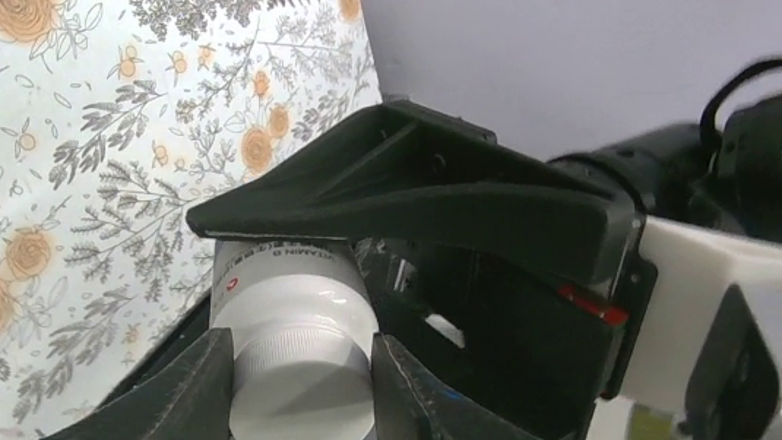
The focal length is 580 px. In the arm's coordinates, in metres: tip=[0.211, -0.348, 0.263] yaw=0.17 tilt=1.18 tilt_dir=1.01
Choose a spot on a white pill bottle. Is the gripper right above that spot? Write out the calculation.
White pill bottle: at (291, 300)
Going straight down, the gripper lands at: (302, 345)
Error right in the picture ≈ 0.003 m
Error up in the picture ≈ 0.011 m
Picture right, in the arm's axes = (cos(yaw), sin(yaw)) = (cos(0.17), sin(0.17)) = (0.986, 0.169)
Picture up, in the arm's axes = (-sin(yaw), cos(yaw)) = (-0.169, 0.986)
Move = error right × picture right + error up × picture up = 0.003 × (0.986, 0.169) + 0.011 × (-0.169, 0.986) = (0.001, 0.011) m
Target = tip + move = (0.211, -0.348) + (0.001, 0.011) = (0.212, -0.337) m
Length of the move = √(0.001² + 0.011²) = 0.011 m
Lined up (within 0.02 m)? 0.011 < 0.02, so yes
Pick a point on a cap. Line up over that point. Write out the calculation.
Cap: at (300, 408)
Going straight down, the gripper lands at: (302, 345)
Error right in the picture ≈ -0.006 m
Error up in the picture ≈ -0.015 m
Picture right, in the arm's axes = (cos(yaw), sin(yaw)) = (cos(0.17), sin(0.17)) = (0.986, 0.169)
Picture up, in the arm's axes = (-sin(yaw), cos(yaw)) = (-0.169, 0.986)
Move = error right × picture right + error up × picture up = -0.006 × (0.986, 0.169) + (-0.015) × (-0.169, 0.986) = (-0.003, -0.016) m
Target = tip + move = (0.211, -0.348) + (-0.003, -0.016) = (0.208, -0.364) m
Length of the move = √((-0.003)² + (-0.016)²) = 0.016 m
Already lined up (within 0.02 m)? 0.016 < 0.02, so yes
